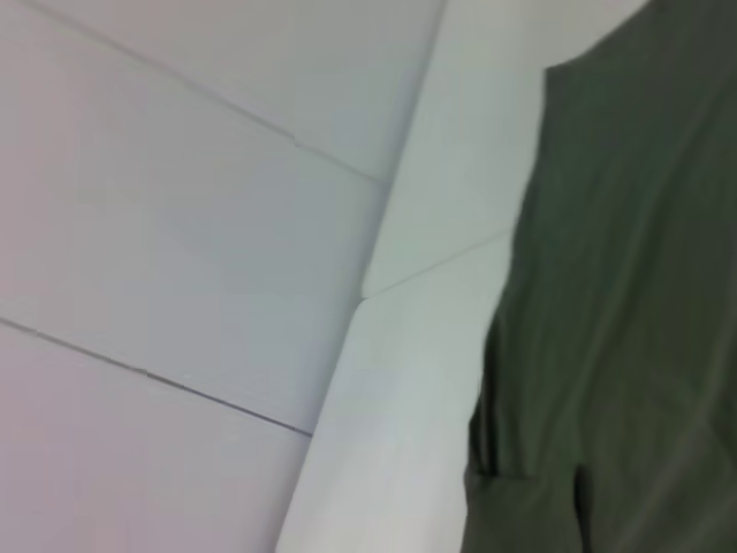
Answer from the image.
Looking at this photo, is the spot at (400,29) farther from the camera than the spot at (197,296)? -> Yes
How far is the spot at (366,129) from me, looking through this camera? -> About 1080 millimetres
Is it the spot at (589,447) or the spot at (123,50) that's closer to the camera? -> The spot at (589,447)
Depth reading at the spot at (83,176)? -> About 891 millimetres
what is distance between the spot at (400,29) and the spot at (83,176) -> About 552 millimetres
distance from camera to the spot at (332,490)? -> About 796 millimetres
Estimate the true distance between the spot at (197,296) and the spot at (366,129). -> About 372 millimetres
